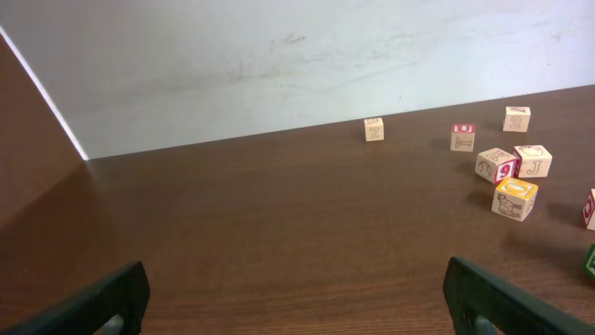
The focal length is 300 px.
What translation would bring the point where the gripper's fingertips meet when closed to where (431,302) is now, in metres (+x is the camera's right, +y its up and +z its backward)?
(0.112, -0.079, -0.156)

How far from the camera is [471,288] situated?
0.081 m

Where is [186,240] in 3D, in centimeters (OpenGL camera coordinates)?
(-14.1, -9.1, -37.9)

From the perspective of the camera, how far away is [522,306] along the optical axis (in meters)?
0.064

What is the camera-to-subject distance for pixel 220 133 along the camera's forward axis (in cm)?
65.2

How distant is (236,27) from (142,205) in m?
0.344

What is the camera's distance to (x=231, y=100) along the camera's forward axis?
61.2cm

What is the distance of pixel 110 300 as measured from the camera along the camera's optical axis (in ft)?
0.251

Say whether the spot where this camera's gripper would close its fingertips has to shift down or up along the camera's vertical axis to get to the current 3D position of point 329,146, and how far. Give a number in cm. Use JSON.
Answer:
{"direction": "up", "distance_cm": 7.1}

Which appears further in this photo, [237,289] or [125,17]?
[125,17]

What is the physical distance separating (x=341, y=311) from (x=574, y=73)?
0.634 meters

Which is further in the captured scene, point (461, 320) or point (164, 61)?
point (164, 61)

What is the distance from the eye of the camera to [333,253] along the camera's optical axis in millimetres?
317

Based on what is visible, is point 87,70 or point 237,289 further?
point 87,70

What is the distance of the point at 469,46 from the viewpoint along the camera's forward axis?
0.538 m

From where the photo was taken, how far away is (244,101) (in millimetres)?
612

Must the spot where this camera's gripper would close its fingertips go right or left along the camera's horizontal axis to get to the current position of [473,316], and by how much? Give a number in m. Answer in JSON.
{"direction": "right", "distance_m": 0.049}

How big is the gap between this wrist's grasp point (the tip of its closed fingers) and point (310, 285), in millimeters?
210

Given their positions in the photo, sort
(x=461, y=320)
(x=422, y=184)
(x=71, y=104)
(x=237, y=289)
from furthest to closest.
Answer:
(x=71, y=104)
(x=422, y=184)
(x=237, y=289)
(x=461, y=320)

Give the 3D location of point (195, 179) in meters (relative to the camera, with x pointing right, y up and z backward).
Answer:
(-0.175, -0.019, -0.512)

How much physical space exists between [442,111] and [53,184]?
781mm

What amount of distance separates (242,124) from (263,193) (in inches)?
9.76

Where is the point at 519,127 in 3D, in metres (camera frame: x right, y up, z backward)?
(0.338, 0.063, -0.458)

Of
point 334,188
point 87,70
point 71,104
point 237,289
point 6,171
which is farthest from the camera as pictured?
point 71,104

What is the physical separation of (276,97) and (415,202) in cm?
35.5

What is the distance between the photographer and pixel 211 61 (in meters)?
0.573

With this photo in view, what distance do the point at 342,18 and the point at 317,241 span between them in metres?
0.394
